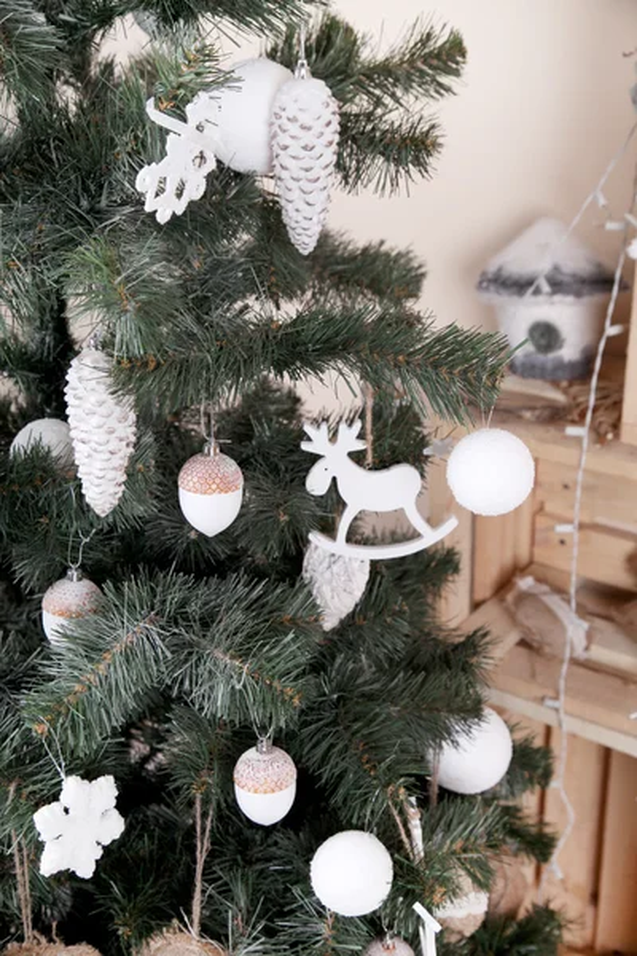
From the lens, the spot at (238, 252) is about 1.16 m away.
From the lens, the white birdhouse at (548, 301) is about 1.54 m away.
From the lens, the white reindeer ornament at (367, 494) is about 1.12 m away.
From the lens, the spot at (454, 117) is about 1.68 m away.
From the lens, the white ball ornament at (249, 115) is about 1.05 m away.
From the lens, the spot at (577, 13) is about 1.66 m away.
